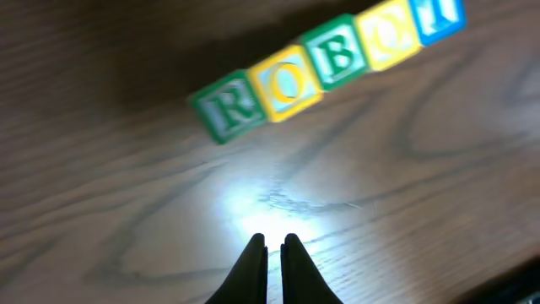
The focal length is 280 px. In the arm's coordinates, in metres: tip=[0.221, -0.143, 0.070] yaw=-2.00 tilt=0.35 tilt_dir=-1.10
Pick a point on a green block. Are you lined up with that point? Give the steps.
Green block: pixel (331, 42)
Spot straight below the gripper: (242, 181)
Gap right in the image ≈ 0.041 m
Gap up in the image ≈ 0.080 m
Image right, in the arm's axes = (cos(yaw), sin(yaw)) = (cos(-2.00), sin(-2.00)) = (-0.416, -0.909)
Image up, in the arm's axes = (-sin(yaw), cos(yaw)) = (0.909, -0.416)
Move = gap right × image right + gap up × image up = 0.041 × (-0.416, -0.909) + 0.080 × (0.909, -0.416) = (0.056, -0.071) m
New position = tip + move = (0.221, -0.143) + (0.056, -0.071) = (0.277, -0.214) m
Length of the move = √(0.056² + (-0.071)²) = 0.090 m
Lined up (within 0.02 m)? 0.090 ≥ 0.02, so no
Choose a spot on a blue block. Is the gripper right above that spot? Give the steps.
Blue block: pixel (440, 13)
Spot straight below the gripper: (242, 181)
Gap right in the image ≈ 0.102 m
Gap up in the image ≈ 0.099 m
Image right, in the arm's axes = (cos(yaw), sin(yaw)) = (cos(-2.00), sin(-2.00)) = (-0.416, -0.909)
Image up, in the arm's axes = (-sin(yaw), cos(yaw)) = (0.909, -0.416)
Move = gap right × image right + gap up × image up = 0.102 × (-0.416, -0.909) + 0.099 × (0.909, -0.416) = (0.048, -0.134) m
New position = tip + move = (0.221, -0.143) + (0.048, -0.134) = (0.269, -0.277) m
Length of the move = √(0.048² + (-0.134)²) = 0.142 m
Lined up (within 0.02 m)? 0.142 ≥ 0.02, so no
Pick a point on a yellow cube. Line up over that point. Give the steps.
Yellow cube: pixel (385, 24)
Spot straight below the gripper: (242, 181)
Gap right in the image ≈ 0.070 m
Gap up in the image ≈ 0.092 m
Image right, in the arm's axes = (cos(yaw), sin(yaw)) = (cos(-2.00), sin(-2.00)) = (-0.416, -0.909)
Image up, in the arm's axes = (-sin(yaw), cos(yaw)) = (0.909, -0.416)
Move = gap right × image right + gap up × image up = 0.070 × (-0.416, -0.909) + 0.092 × (0.909, -0.416) = (0.055, -0.102) m
New position = tip + move = (0.221, -0.143) + (0.055, -0.102) = (0.276, -0.245) m
Length of the move = √(0.055² + (-0.102)²) = 0.116 m
Lined up already (within 0.02 m)? 0.116 ≥ 0.02, so no
